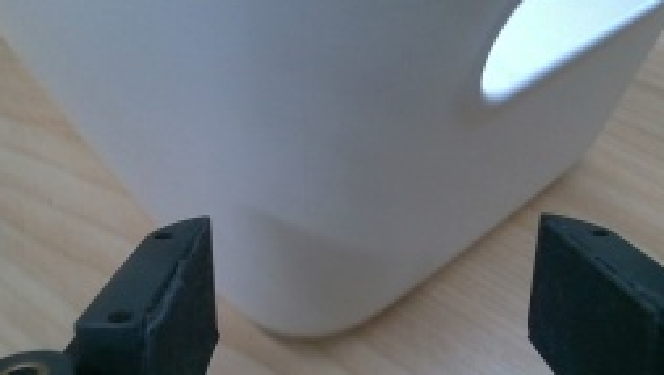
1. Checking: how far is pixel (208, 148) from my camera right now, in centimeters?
11.7 centimeters.
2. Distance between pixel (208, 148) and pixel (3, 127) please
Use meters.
0.158 meters.
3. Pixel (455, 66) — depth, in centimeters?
9.9 centimeters.
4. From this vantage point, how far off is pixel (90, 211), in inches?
8.0 inches.
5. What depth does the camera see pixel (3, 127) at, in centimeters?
23.1 centimeters.
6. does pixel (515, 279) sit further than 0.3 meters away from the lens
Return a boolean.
False
